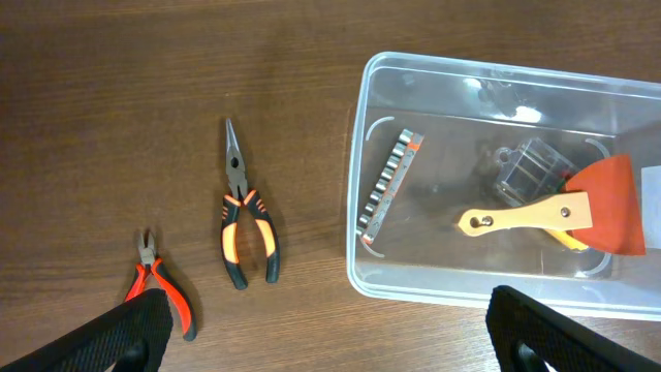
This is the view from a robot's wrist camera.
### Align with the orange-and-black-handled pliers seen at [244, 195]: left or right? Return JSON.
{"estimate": "left"}

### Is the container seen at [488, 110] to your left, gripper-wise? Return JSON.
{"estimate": false}

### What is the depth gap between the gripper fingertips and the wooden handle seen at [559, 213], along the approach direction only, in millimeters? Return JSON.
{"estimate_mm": 199}

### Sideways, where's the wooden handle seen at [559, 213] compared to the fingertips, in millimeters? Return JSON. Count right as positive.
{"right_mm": 214}

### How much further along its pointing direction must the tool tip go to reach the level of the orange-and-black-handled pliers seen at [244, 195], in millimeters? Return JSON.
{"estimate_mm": 218}

